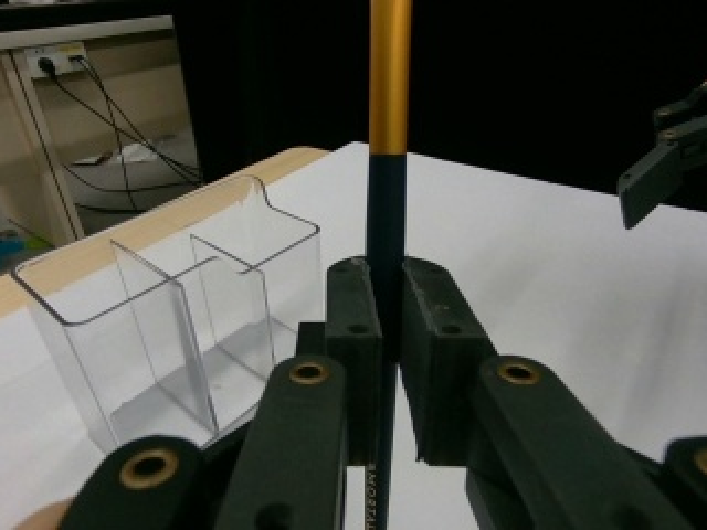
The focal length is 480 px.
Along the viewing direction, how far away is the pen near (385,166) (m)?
0.086 m

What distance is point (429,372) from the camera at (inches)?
2.9 in

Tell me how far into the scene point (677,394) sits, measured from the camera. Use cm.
26.8 cm

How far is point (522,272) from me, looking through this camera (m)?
0.370 m

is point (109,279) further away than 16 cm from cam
yes

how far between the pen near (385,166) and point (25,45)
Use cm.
158.3 cm

